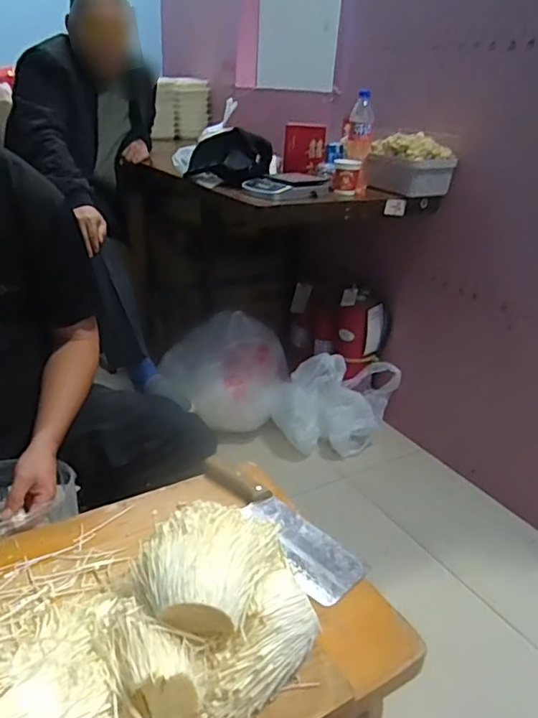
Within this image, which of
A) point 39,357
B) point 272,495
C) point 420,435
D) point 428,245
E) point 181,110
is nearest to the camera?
point 272,495

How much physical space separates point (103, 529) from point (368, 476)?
44.16 inches

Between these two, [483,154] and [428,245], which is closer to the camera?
[483,154]

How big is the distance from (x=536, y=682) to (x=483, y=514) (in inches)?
20.40

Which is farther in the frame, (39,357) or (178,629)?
(39,357)

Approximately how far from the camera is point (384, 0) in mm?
1736

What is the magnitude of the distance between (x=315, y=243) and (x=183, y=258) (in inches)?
18.39

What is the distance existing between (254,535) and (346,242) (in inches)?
57.21

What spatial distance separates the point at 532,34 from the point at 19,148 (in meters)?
1.44

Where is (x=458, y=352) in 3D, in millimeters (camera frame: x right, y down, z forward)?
(573, -21, 1720)

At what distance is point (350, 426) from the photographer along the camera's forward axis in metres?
1.81

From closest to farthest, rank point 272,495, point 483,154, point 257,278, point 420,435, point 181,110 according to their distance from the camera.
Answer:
point 272,495
point 483,154
point 420,435
point 257,278
point 181,110

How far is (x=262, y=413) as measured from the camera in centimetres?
175.4

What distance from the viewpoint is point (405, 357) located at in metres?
1.86

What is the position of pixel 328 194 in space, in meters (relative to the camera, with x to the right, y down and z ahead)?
(0.158, -0.439, 1.513)

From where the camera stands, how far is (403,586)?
1.40 metres

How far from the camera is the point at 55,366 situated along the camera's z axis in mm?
1027

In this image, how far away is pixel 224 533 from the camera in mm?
592

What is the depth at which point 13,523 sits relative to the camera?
0.85m

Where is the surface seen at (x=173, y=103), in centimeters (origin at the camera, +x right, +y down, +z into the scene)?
(-45.1, -121.3, 268.9)

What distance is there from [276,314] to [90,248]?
901 millimetres

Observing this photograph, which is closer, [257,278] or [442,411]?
[442,411]

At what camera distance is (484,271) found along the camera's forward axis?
1569mm
